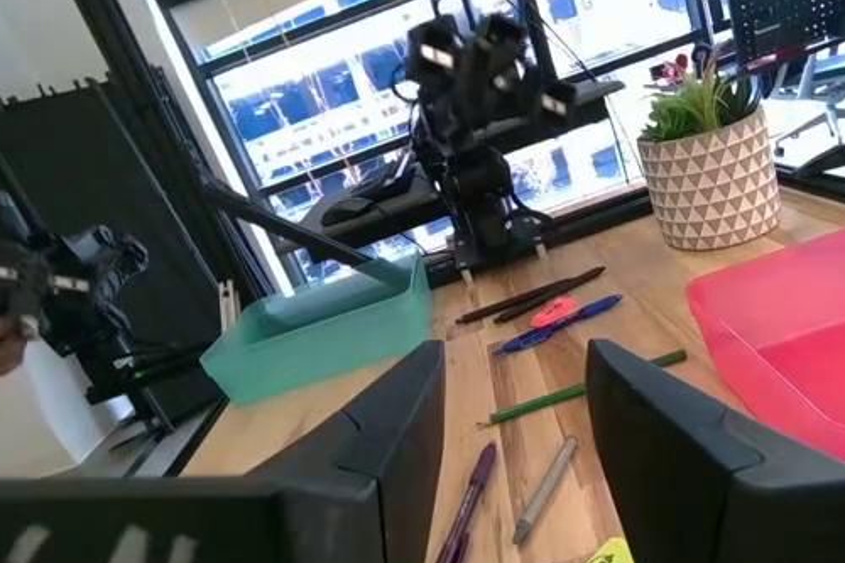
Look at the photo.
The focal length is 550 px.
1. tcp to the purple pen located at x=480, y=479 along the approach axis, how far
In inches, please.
7.9
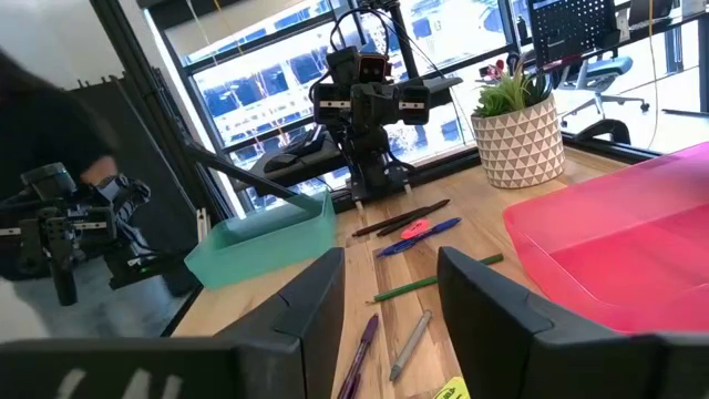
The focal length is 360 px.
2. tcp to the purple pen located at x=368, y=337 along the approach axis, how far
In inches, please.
8.0
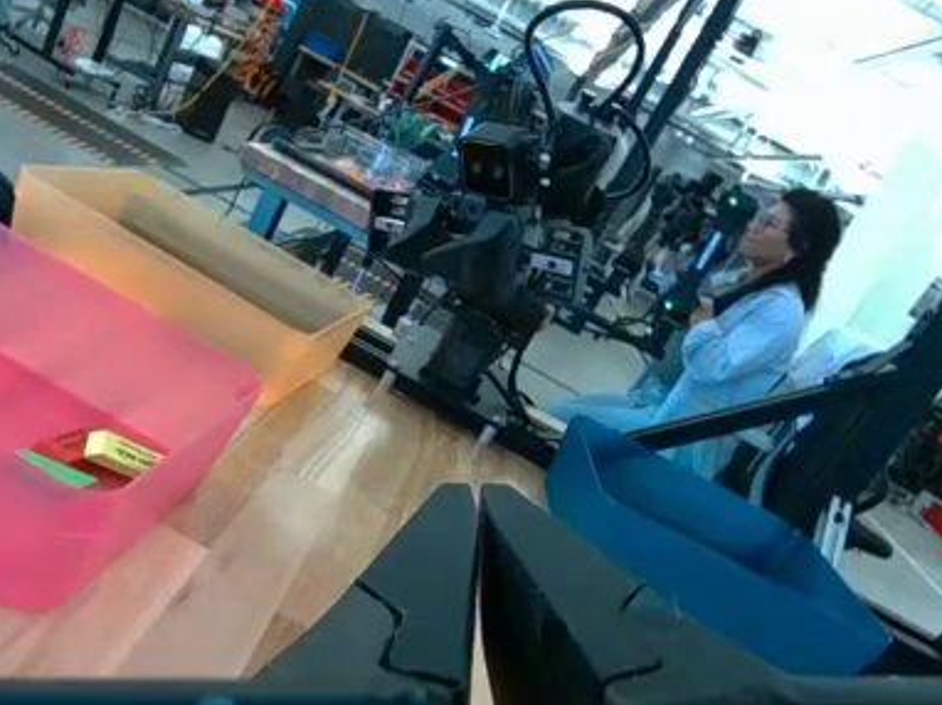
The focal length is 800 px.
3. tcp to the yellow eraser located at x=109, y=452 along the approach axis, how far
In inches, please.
11.4
